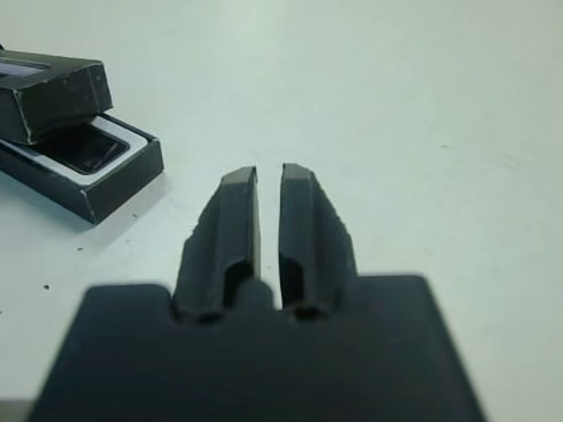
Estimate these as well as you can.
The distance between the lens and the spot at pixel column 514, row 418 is 14.3 centimetres.
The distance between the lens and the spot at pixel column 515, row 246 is 19.7 centimetres.
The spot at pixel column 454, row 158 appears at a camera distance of 24.0 centimetres.
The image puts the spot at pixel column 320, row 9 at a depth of 38.6 centimetres.
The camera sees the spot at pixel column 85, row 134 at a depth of 19.1 centimetres.
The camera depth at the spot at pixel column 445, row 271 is 18.4 centimetres.
